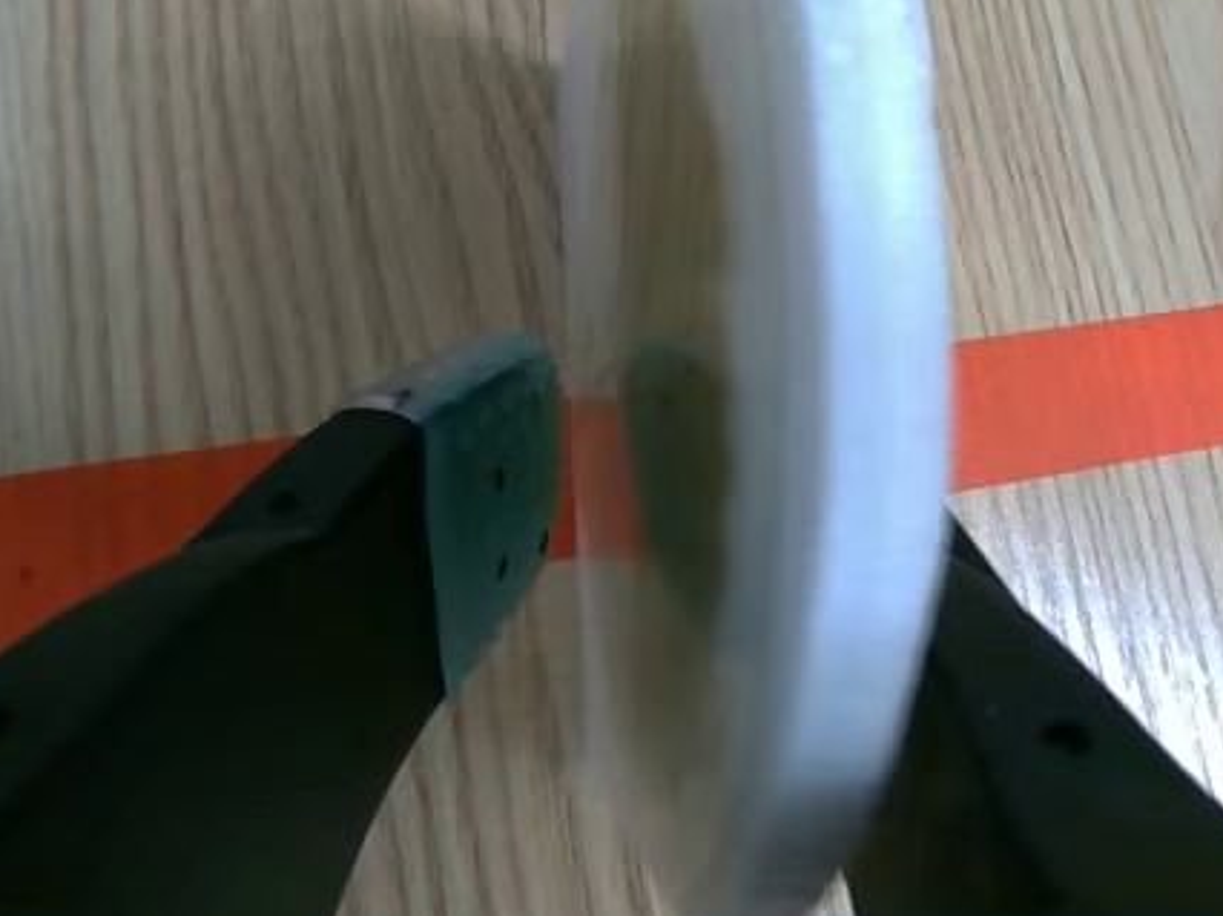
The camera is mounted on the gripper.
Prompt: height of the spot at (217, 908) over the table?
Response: Its height is 0.060 metres.

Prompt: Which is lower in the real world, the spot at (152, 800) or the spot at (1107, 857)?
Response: The spot at (152, 800) is lower.

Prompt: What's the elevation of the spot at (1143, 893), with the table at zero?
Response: It's 0.092 metres up.

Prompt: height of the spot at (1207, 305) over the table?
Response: It's 0.000 metres up.

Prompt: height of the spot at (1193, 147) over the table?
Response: Its height is 0.000 metres.

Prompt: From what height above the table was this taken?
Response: The camera is at 0.144 metres.

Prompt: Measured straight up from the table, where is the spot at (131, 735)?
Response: Its height is 0.072 metres.

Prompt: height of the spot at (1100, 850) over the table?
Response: Its height is 0.089 metres.

